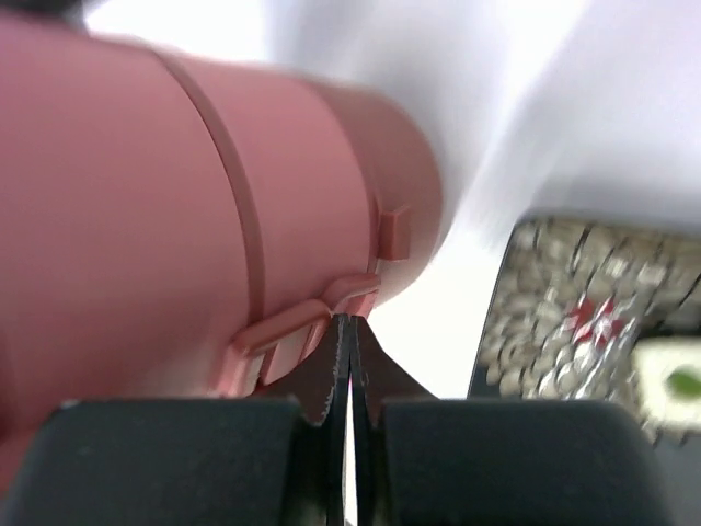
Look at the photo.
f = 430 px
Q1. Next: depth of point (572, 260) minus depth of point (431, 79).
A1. Around -34 mm.

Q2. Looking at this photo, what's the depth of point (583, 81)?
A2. Around 206 mm.

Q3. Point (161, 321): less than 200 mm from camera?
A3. Yes.

